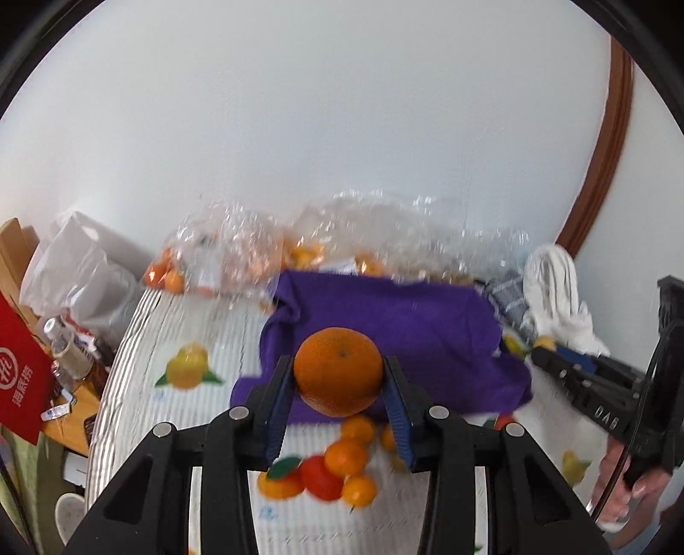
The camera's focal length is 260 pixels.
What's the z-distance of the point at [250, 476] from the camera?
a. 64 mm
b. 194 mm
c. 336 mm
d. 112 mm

b

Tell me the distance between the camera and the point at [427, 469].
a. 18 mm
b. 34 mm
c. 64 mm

c

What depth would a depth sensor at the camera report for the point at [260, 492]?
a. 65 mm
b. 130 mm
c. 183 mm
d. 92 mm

c

